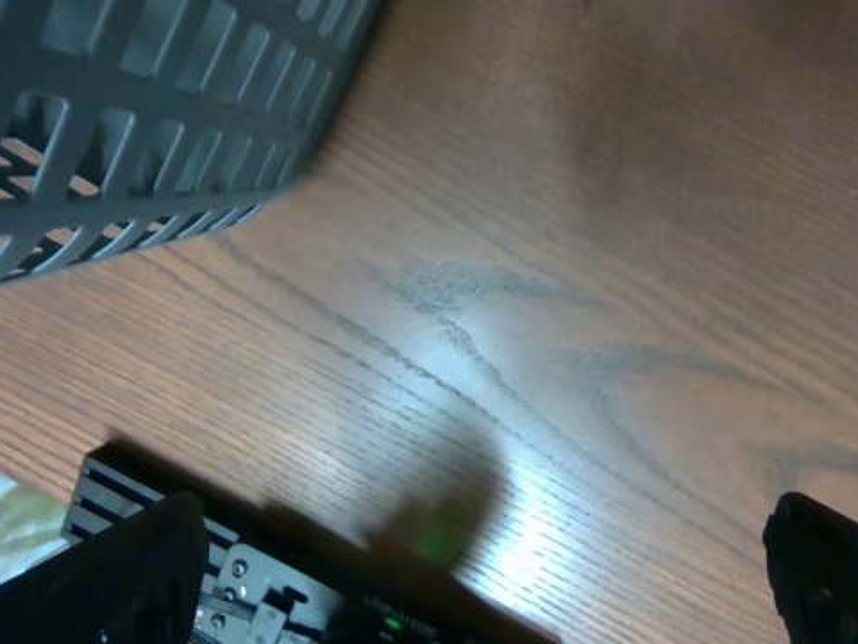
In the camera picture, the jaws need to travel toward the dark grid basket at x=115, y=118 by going up.
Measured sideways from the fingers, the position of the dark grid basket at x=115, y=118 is 4 in left.
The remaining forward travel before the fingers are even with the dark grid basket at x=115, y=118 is 4 in.
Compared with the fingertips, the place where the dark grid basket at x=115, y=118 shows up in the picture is higher.
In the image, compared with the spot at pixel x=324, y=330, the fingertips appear lower.
